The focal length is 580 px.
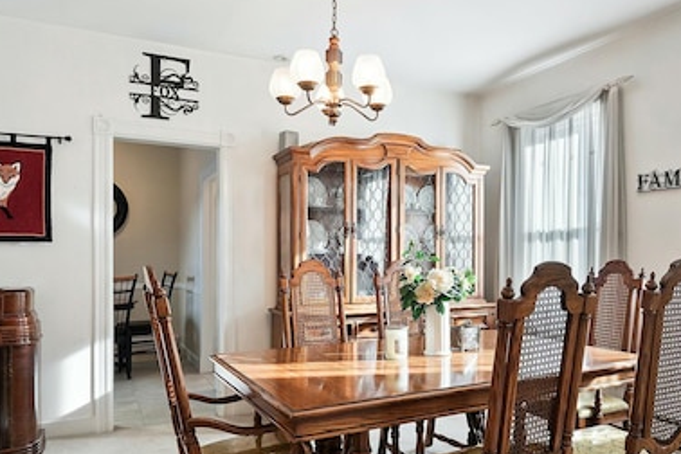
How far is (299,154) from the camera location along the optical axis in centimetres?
426

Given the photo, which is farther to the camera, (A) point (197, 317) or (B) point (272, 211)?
(A) point (197, 317)

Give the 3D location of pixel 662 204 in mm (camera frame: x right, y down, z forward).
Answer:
(2080, -146, 3612)

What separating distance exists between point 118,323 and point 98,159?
2.73 m

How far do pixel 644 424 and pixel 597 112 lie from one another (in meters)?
2.92

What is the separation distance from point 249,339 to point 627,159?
302 centimetres

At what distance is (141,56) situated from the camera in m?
4.32

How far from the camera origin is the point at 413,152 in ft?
15.0

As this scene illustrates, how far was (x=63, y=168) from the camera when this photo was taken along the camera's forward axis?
407cm

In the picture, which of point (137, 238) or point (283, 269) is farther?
point (137, 238)

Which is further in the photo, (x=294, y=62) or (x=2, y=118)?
(x=2, y=118)

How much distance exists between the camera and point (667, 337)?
6.08ft

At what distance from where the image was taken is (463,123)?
17.9 ft

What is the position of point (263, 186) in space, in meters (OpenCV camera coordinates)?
(-0.58, -0.30, 4.58)

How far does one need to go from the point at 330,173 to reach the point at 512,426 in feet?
9.86

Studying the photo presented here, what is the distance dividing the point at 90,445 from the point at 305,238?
6.39ft

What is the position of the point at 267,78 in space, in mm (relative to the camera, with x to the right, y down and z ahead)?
(-543, -1122, 4655)

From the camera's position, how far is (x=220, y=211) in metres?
4.44

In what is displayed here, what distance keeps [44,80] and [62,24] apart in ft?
1.26

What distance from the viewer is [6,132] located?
3944 mm

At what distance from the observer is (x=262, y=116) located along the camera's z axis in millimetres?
4625

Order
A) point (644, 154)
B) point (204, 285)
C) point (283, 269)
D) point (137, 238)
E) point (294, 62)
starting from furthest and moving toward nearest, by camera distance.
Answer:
1. point (137, 238)
2. point (204, 285)
3. point (283, 269)
4. point (644, 154)
5. point (294, 62)

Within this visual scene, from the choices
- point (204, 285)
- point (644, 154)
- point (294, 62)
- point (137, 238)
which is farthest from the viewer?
point (137, 238)
